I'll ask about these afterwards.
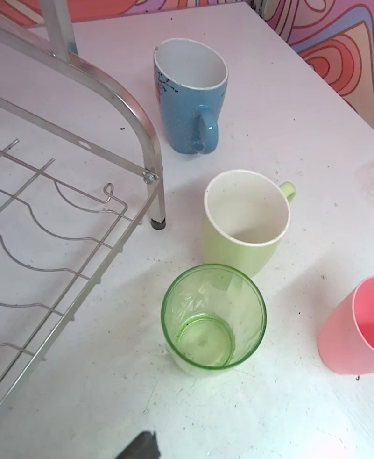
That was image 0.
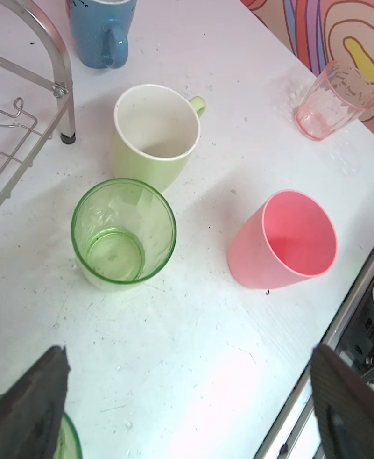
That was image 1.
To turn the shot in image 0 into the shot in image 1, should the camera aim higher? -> no
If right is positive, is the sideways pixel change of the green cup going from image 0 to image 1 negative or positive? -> negative
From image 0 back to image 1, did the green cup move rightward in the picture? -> no
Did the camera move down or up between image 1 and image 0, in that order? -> up
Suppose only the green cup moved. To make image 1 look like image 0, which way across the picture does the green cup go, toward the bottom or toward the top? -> toward the bottom
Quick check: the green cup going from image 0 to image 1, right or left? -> left
